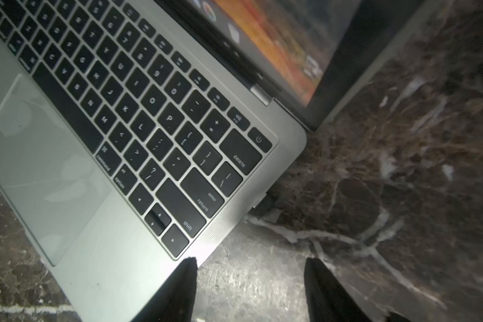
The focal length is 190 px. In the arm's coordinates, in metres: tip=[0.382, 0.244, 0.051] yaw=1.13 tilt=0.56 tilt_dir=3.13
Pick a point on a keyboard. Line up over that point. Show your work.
Keyboard: pixel (157, 126)
Going straight down, the gripper lands at: (262, 240)
Error right in the image: about -0.077 m
Error up in the image: about 0.072 m
Image right, in the arm's axes = (cos(yaw), sin(yaw)) = (cos(1.13), sin(1.13)) = (0.427, 0.904)
Image up, in the arm's axes = (-sin(yaw), cos(yaw)) = (-0.904, 0.427)
Move = error right * image right + error up * image up = -0.077 * (0.427, 0.904) + 0.072 * (-0.904, 0.427) = (-0.098, -0.039) m
Target = tip + move = (0.382, 0.244) + (-0.098, -0.039) = (0.284, 0.205) m
Length of the move = sqrt((-0.098)^2 + (-0.039)^2) = 0.105 m
Lined up before moving (within 0.02 m)? 0.105 >= 0.02, so no
